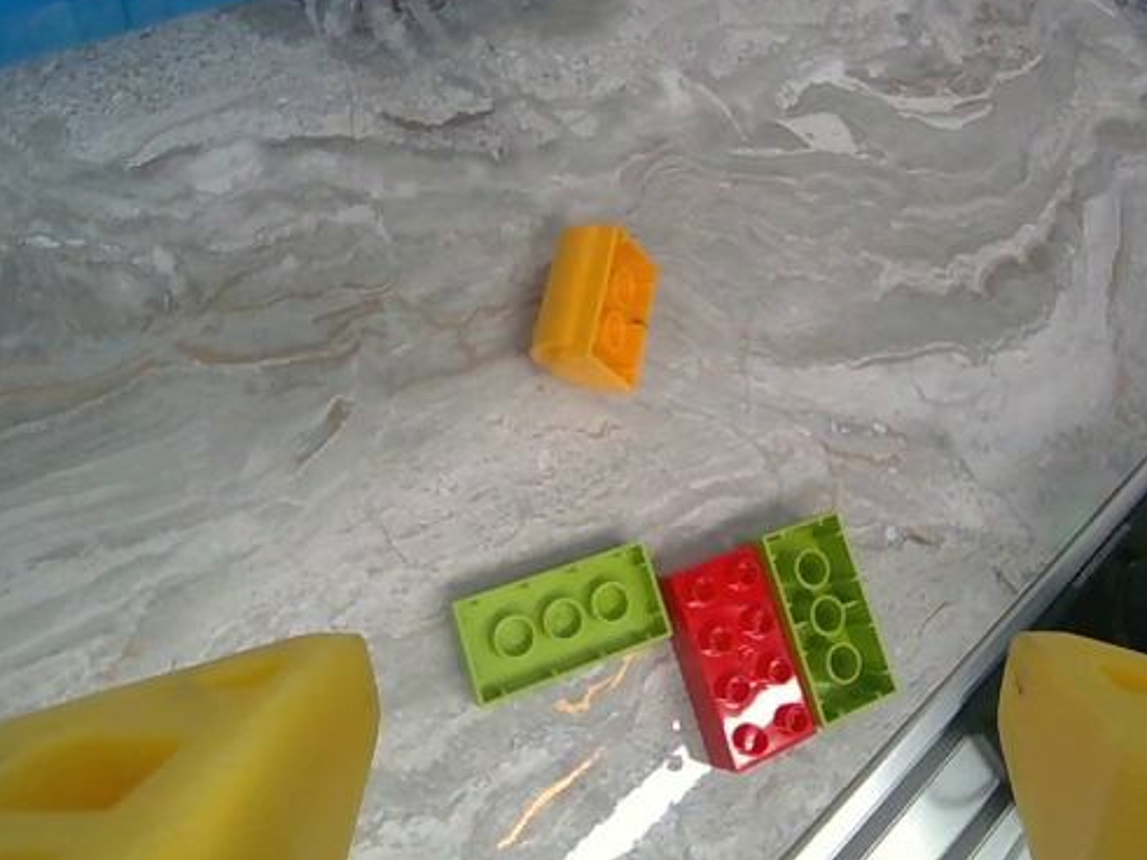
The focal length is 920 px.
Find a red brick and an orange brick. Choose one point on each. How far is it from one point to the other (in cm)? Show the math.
Red brick: at (739, 655), depth ~ 29.3 cm
Orange brick: at (594, 309), depth ~ 29.0 cm
Difference across the image ~ 12.0 cm
Depth difference = 29.3 - 29.0 = 0.3 cm
Distance = sqrt(difference across the image**2 + depth difference**2) = sqrt(12.0**2 + 0.3**2) = 12.0 cm
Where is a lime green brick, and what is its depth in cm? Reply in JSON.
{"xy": [557, 622], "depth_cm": 28.5}
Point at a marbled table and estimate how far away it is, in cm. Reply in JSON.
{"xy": [895, 132], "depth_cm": 41.2}
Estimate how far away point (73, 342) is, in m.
0.263
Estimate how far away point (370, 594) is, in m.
0.273
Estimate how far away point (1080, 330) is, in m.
0.420
